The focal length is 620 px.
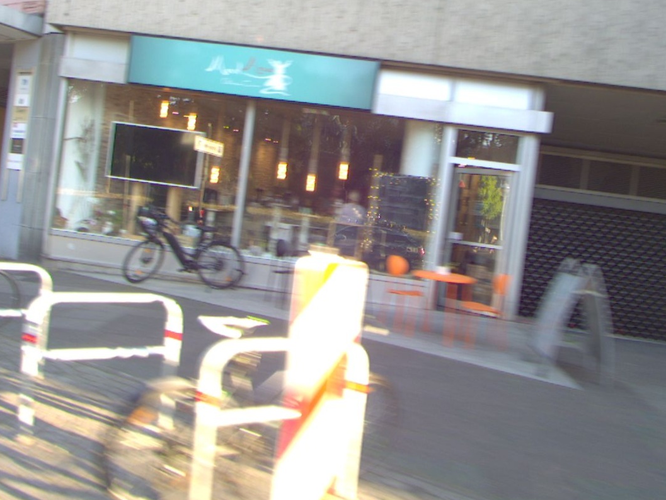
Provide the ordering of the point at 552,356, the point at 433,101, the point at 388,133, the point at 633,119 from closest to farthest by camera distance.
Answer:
the point at 552,356 < the point at 433,101 < the point at 633,119 < the point at 388,133

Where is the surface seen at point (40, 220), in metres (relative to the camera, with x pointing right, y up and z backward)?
(-4.71, 0.45, -10.08)

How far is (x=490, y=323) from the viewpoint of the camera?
29.4 feet

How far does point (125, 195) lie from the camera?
10.8 meters

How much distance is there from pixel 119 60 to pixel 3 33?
2.06 meters

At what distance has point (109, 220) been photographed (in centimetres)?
1048

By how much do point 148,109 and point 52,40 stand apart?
1842 millimetres

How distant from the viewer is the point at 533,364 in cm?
677

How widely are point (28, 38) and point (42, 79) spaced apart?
683 millimetres

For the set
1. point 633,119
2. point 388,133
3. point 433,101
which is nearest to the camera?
point 433,101

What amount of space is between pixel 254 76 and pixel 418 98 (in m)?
2.46

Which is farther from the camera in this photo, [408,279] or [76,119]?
[76,119]

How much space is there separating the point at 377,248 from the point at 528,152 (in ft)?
8.59

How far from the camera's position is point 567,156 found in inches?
464

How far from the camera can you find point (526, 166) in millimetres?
9131

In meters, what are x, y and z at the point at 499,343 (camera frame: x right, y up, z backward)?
(2.04, -1.10, -7.65)

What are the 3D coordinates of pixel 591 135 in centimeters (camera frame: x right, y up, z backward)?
(466, 199, -1113)

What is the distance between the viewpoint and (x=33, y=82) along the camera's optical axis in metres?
10.1

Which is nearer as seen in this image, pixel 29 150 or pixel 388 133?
pixel 29 150

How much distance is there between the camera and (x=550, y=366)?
6.13 m

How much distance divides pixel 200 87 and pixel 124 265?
9.54 ft

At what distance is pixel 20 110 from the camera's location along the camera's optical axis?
10.3 m

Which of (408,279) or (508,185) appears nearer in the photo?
(408,279)
